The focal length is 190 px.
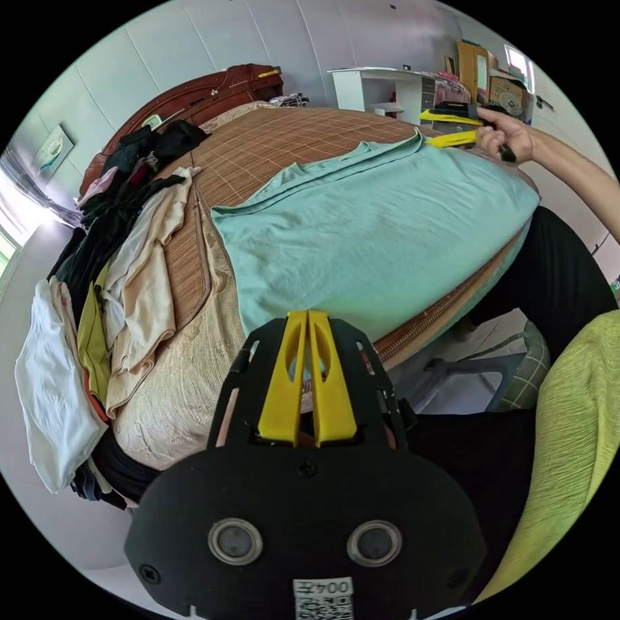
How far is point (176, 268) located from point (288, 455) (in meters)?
0.531

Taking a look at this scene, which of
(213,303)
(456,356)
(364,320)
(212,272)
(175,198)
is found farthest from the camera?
(456,356)

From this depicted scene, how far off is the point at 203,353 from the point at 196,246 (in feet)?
1.083

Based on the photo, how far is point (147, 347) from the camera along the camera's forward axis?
0.945 feet

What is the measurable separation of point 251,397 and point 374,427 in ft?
0.158

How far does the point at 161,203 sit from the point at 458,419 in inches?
42.19

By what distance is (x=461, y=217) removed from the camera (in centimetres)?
26.8

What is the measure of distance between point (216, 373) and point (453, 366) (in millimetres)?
823

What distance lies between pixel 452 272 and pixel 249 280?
293 millimetres

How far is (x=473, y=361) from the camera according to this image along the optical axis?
1.725 ft

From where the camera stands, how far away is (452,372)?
2.076 ft

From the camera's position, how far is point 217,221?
1.322 ft

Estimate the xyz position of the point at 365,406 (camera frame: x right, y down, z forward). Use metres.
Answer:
(0.022, 0.037, 0.068)

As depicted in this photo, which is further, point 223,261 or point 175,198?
point 175,198

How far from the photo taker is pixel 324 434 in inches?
2.32

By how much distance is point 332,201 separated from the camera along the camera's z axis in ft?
1.226

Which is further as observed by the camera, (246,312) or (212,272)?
(212,272)

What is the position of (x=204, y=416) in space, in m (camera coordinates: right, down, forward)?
(-0.146, 0.146, 0.217)

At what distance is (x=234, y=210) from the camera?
40.5cm

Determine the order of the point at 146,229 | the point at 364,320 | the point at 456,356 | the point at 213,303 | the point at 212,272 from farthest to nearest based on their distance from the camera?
the point at 456,356 > the point at 146,229 > the point at 212,272 > the point at 213,303 > the point at 364,320

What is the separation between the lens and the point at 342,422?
0.204 ft

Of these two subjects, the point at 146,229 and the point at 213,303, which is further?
the point at 146,229

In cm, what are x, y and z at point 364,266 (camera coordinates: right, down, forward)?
(7.4, -5.9, 25.4)
